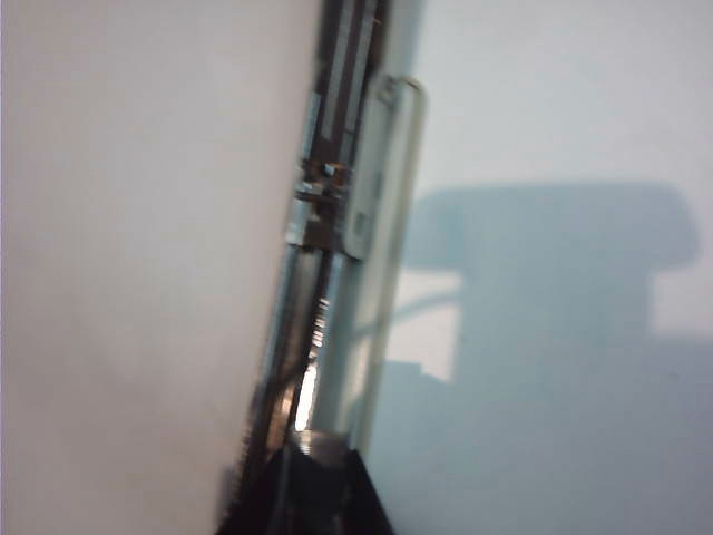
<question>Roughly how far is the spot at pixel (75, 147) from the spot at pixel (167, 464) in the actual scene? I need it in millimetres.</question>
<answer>About 124 millimeters apart.</answer>
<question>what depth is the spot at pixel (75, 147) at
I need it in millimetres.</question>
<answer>I'd say 197 millimeters.</answer>
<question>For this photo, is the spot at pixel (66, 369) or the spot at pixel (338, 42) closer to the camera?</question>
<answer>That would be the spot at pixel (338, 42).</answer>
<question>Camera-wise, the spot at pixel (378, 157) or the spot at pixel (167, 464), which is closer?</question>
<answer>It's the spot at pixel (378, 157).</answer>
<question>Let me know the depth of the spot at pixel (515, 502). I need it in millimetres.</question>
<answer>Roughly 149 millimeters.</answer>
